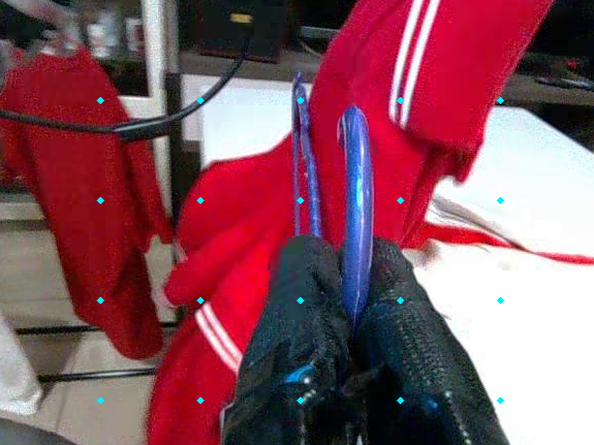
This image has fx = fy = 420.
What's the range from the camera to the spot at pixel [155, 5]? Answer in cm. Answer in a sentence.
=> The spot at pixel [155, 5] sits about 98.4 cm away.
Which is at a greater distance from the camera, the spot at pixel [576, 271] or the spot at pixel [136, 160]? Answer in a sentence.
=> That's the spot at pixel [136, 160].
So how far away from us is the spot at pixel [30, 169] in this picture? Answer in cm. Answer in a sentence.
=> The depth is 73.9 cm.
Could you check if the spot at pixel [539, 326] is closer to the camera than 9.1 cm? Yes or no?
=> No.
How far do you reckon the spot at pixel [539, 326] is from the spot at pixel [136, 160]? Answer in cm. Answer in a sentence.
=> It comes to 55.3 cm.
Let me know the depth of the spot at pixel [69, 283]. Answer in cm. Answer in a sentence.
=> It's 87.6 cm away.
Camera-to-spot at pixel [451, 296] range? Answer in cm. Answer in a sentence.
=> It's 23.0 cm away.
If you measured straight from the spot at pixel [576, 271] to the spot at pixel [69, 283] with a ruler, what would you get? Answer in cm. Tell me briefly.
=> About 90.2 cm.
